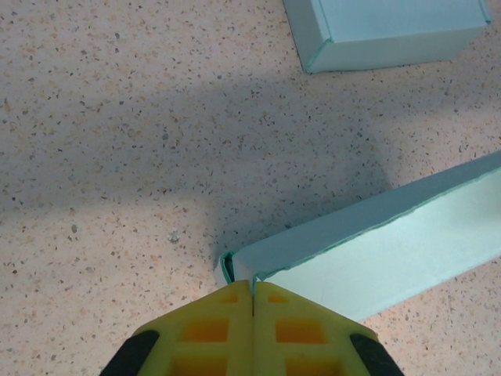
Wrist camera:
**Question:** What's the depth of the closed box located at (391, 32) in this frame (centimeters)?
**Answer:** About 22.1 centimeters.

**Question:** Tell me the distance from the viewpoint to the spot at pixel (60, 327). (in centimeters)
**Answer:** About 18.7 centimeters.

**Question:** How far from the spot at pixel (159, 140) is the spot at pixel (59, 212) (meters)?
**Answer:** About 0.080 meters.

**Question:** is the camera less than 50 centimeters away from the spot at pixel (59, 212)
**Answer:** Yep.

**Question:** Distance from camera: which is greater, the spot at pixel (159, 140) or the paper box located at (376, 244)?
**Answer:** The spot at pixel (159, 140).

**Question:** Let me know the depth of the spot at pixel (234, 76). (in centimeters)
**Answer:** About 23.6 centimeters.

